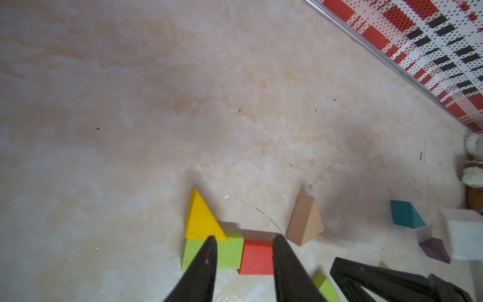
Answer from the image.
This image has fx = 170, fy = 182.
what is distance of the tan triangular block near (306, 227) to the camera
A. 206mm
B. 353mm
A

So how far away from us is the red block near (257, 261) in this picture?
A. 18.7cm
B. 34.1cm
A

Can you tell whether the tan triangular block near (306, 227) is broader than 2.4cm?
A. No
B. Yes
B

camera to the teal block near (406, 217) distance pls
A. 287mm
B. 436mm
A

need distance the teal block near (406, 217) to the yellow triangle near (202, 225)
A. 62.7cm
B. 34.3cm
B

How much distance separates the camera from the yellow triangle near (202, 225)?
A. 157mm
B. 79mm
A

